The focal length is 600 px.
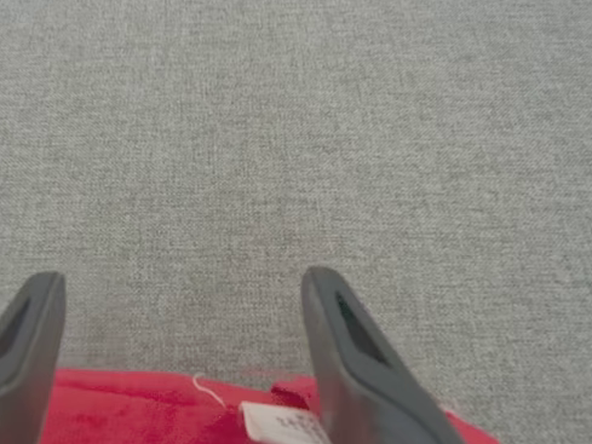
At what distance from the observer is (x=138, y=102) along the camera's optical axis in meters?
0.183

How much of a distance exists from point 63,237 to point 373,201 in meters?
0.087

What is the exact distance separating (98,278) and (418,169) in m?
0.096

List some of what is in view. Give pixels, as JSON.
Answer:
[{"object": "small white label", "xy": [282, 427]}]

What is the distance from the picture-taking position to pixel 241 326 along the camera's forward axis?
148 millimetres

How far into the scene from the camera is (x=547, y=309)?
0.161 meters

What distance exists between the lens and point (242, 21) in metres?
0.209

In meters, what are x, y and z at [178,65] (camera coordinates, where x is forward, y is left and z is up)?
(0.194, 0.039, 0.051)

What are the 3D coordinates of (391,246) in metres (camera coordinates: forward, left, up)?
(0.166, -0.025, -0.007)

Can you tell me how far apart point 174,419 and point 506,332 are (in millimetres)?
86

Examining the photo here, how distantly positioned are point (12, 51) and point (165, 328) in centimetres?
11.5

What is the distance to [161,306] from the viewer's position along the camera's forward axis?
0.148 metres

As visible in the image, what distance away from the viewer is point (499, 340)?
0.155m

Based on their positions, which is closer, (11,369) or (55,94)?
(11,369)

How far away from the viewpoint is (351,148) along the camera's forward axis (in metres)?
0.182

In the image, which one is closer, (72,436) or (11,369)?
(11,369)

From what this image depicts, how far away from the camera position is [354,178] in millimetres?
176

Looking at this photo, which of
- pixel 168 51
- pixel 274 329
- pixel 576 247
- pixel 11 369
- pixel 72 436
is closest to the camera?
pixel 11 369
